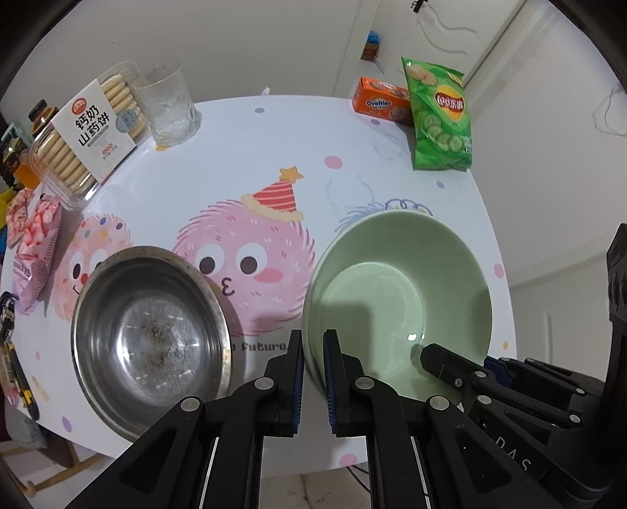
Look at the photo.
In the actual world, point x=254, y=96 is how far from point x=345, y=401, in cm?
Close to 44.5 centimetres.
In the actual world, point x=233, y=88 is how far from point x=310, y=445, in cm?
Close to 113.9 centimetres.
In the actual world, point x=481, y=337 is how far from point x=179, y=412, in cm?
Close to 16.0 centimetres.
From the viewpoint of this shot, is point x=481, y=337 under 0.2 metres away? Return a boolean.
True
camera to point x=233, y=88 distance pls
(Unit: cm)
73.5 centimetres.
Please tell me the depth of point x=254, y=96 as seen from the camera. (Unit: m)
0.323 metres.
